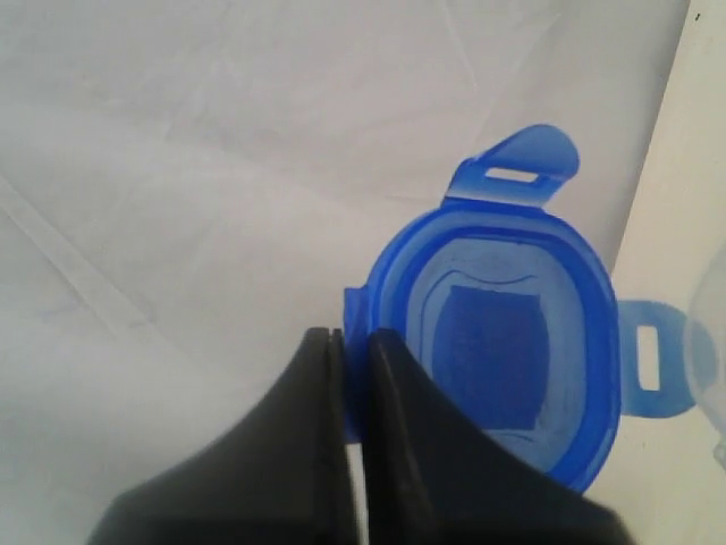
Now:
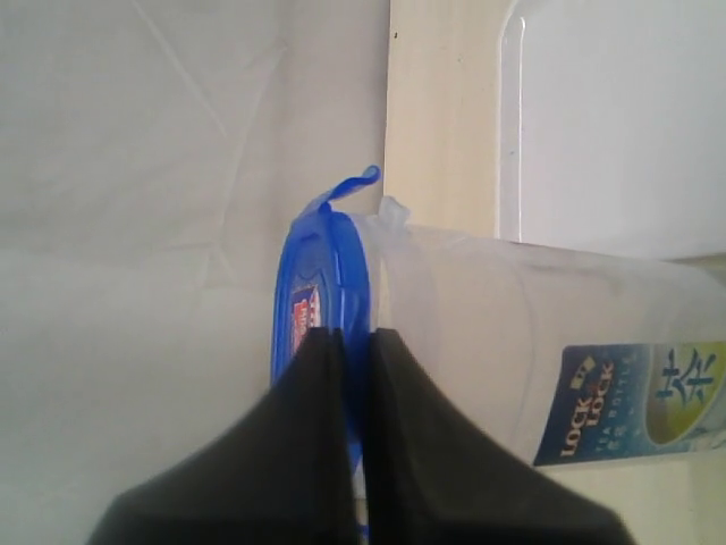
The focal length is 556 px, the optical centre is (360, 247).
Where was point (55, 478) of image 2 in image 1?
[243, 384]
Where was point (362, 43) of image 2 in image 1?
[651, 18]
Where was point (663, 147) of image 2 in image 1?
out of view
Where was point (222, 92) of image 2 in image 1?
[485, 46]
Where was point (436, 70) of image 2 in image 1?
out of view
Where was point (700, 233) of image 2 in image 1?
out of view
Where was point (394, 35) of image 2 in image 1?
[694, 17]
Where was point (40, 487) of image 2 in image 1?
[228, 388]
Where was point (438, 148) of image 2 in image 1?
out of view
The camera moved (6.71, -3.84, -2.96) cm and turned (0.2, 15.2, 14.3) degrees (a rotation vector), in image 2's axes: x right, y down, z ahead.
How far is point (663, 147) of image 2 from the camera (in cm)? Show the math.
Match in image 1: out of view, so can't triangulate
Estimated depth ~ 26.2 cm
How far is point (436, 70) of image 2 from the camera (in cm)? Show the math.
Match in image 1: out of view, so can't triangulate
Estimated depth ~ 50.9 cm
